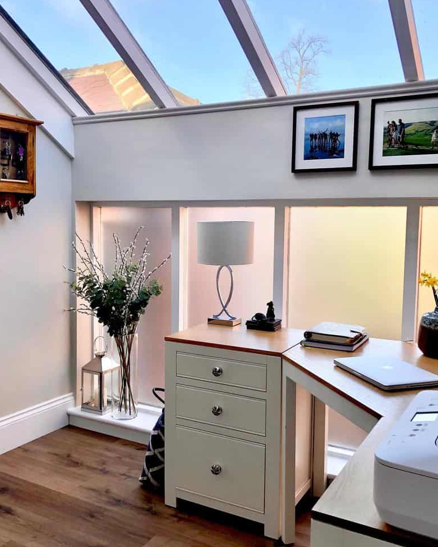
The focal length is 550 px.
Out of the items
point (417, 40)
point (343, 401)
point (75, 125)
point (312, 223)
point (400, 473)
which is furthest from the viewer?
point (75, 125)

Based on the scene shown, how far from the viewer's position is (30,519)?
8.22 feet

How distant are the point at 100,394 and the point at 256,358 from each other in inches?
60.8

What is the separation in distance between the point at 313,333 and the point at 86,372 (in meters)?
1.82

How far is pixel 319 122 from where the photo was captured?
2710 mm

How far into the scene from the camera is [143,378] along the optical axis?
11.9ft

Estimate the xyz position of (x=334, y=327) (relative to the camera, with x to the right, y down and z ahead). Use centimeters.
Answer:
(51, 24, 243)

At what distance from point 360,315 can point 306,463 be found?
0.78m

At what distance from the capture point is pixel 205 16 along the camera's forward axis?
2670mm

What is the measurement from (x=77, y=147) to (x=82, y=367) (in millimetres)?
1412

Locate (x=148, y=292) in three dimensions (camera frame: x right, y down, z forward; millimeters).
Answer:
(-415, 110, 3255)

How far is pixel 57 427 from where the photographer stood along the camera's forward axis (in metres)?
3.58

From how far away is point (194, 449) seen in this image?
2536 mm

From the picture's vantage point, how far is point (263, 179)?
2.90m

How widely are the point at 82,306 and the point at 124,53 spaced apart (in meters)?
1.61

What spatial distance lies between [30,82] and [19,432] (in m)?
2.07

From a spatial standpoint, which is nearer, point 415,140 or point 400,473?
point 400,473

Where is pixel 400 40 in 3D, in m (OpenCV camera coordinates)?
(0.77, -0.99, 2.37)

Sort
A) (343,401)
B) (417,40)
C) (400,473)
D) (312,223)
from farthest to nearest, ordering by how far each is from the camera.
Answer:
(312,223), (417,40), (343,401), (400,473)

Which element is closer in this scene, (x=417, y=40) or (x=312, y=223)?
(x=417, y=40)

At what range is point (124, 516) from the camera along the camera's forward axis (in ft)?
8.34

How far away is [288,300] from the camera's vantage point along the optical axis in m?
3.04

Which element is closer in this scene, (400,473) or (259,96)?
(400,473)
